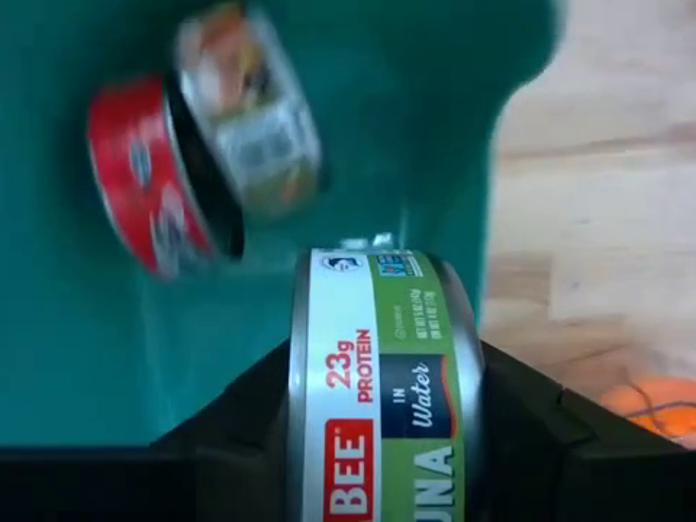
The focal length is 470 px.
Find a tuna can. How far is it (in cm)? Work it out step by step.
Location: (384, 457)
Opposite edges: (289, 385), (479, 387)
Apparent size = √((479 − 289)² + (387 − 385)²) = 190 px
Physical size ≈ 3.2 cm
Distance from the camera = focal length × physical size / apparent size = 470 × 3.2 / 190 = 7.9 cm
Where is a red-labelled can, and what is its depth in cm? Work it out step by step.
Location: (158, 219)
Opposite edges: (111, 88), (189, 269)
Apparent size = √((189 − 111)² + (269 − 88)²) = 197 px
Physical size ≈ 8.0 cm
Distance from the camera = focal length × physical size / apparent size = 470 × 8.0 / 197 = 19.1 cm
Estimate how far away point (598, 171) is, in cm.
27.1
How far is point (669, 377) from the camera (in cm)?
30.3
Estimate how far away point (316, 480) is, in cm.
7.1
